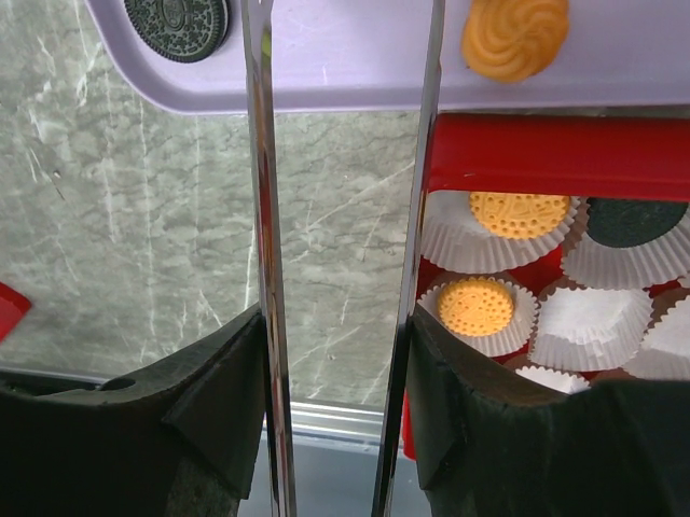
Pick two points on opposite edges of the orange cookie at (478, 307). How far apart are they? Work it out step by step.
Physical size ≈ 4.7 cm
Edges: (438, 307), (513, 307)
Size in pixels = 513 - 438 = 75 px
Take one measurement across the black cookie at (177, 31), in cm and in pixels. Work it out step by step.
Physical size ≈ 4.4 cm
Edges: (136, 31), (229, 31)
Size in pixels = 229 - 136 = 93 px
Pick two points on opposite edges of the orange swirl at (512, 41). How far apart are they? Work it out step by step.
Physical size ≈ 3.9 cm
Edges: (463, 41), (563, 41)
Size in pixels = 563 - 463 = 100 px
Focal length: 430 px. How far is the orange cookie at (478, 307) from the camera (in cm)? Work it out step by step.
Distance from the camera = focal length × physical size / size in pixels = 430 × 4.7 / 75 = 26.9 cm
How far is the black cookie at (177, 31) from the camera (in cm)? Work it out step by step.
Distance from the camera = focal length × physical size / size in pixels = 430 × 4.4 / 93 = 20.3 cm
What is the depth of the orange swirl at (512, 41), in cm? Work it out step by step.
Distance from the camera = focal length × physical size / size in pixels = 430 × 3.9 / 100 = 16.8 cm
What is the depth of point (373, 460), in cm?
48.1
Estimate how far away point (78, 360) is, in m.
0.463
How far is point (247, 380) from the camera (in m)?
0.109
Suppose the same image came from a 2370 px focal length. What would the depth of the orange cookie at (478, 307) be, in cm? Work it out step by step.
Distance from the camera = focal length × physical size / size in pixels = 2370 × 4.7 / 75 = 148.5 cm
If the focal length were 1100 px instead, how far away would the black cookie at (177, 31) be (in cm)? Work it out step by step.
Distance from the camera = focal length × physical size / size in pixels = 1100 × 4.4 / 93 = 52.0 cm
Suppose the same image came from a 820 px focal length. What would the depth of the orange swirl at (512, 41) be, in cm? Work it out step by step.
Distance from the camera = focal length × physical size / size in pixels = 820 × 3.9 / 100 = 32.0 cm
